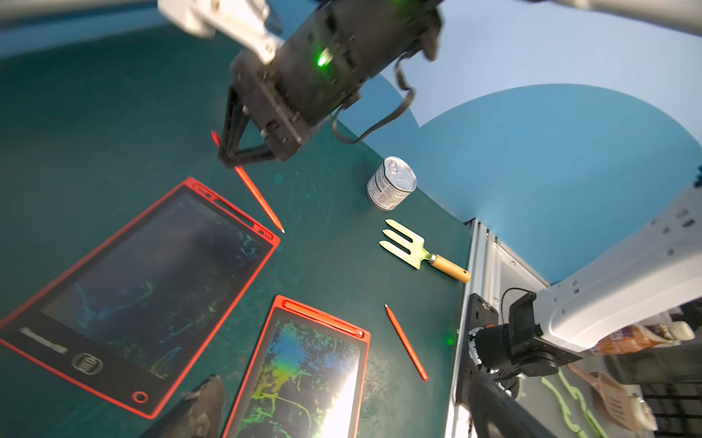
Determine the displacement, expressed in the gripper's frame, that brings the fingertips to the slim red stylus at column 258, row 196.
Left by 0.127 meters, down by 0.025 meters, forward by 0.278 meters
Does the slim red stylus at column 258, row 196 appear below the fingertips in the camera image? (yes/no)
No
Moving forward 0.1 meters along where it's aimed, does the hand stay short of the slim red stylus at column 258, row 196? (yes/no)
Yes
